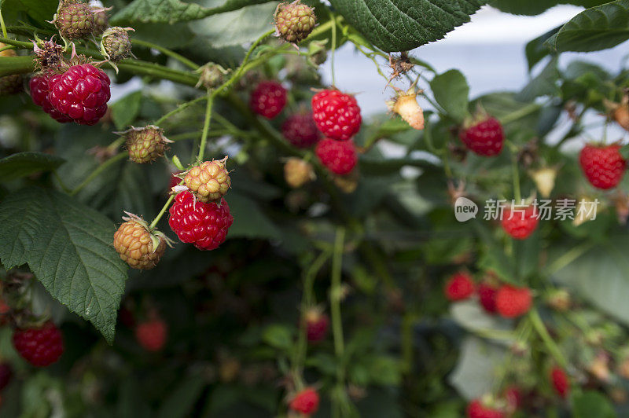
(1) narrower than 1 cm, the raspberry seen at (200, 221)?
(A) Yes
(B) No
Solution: B
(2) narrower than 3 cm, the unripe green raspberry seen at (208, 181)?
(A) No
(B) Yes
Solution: B
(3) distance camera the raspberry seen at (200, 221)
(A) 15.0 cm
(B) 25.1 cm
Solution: B
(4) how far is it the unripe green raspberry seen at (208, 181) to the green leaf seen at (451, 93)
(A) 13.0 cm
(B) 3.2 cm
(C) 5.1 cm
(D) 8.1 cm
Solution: A
